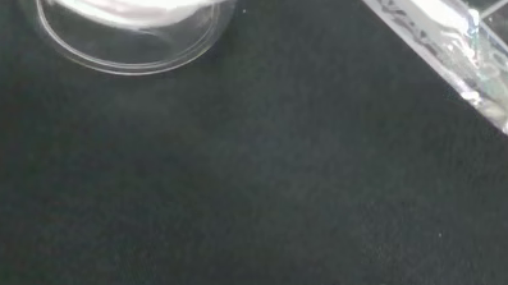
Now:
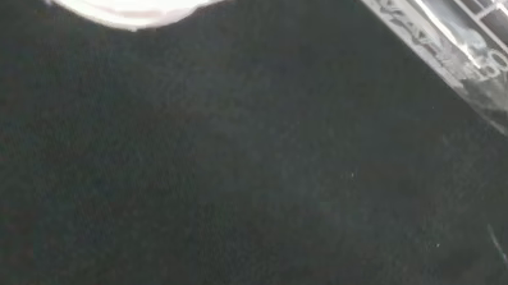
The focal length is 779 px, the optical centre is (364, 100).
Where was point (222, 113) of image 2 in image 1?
[290, 180]
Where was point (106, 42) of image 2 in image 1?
[168, 120]
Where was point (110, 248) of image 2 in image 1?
out of view
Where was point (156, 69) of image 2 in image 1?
[219, 142]
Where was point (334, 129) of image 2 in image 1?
[414, 188]
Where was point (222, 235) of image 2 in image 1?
out of view
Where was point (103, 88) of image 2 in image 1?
[166, 166]
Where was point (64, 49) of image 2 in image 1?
[126, 130]
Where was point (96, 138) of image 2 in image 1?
[161, 216]
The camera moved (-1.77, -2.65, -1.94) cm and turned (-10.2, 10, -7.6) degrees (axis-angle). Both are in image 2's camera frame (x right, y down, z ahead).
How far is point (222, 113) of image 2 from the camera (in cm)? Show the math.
In image 1: (290, 180)
Lens distortion: small
Without the rotation = (290, 180) rotated by (10.2, -10, 7.6) degrees = (148, 21)
Parallax in y = 21 - 113 = -92 px
Pixels from centre = 21 - 100 = -79 px
Depth = (focal length × move down - pixels from centre × move ahead) / parallax = (779 × (-2.65) - (-79) × (-1.94)) / (-92) = (-2064.35 - 153.26) / (-92) = -2217.61 / (-92) = 24.1 cm
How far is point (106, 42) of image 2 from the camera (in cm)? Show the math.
In image 1: (168, 120)
Lens distortion: small
Without the rotation = (168, 120) rotated by (10.2, -10, 7.6) degrees = (20, -61)
Parallax in y = -61 - 42 = -103 px
Pixels from centre = -61 - 100 = -161 px
Depth = (focal length × move down - pixels from centre × move ahead) / parallax = (779 × (-2.65) - (-161) × (-1.94)) / (-103) = (-2064.35 - 312.34) / (-103) = -2376.69 / (-103) = 23.1 cm
